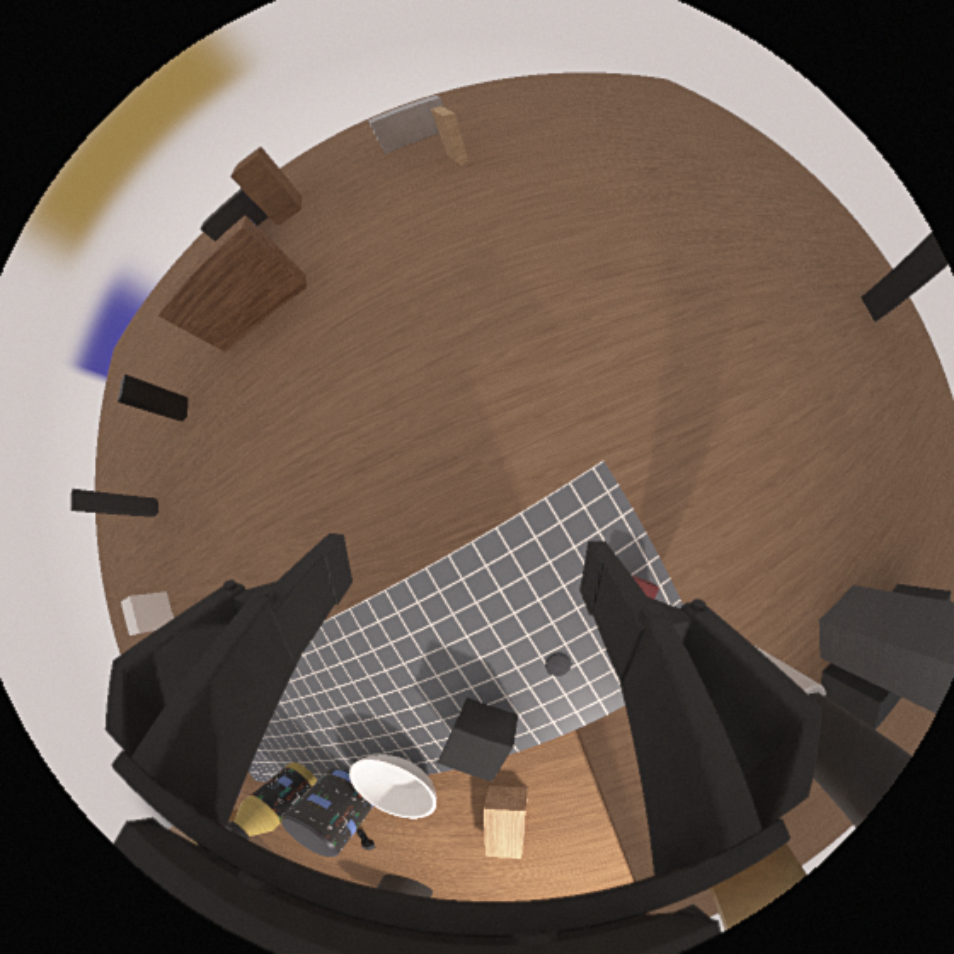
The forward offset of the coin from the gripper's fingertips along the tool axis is 7.5 cm.
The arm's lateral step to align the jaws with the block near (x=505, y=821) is 3.5 cm right.
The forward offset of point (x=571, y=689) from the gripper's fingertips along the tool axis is 6.4 cm.
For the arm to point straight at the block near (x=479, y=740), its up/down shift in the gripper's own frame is 18.1 cm down.
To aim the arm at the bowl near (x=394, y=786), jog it 9.0 cm left and 33.7 cm down.
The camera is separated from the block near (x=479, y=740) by 19.2 cm.
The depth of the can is 19.7 cm.
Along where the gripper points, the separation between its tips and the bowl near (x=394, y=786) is 1.7 cm.
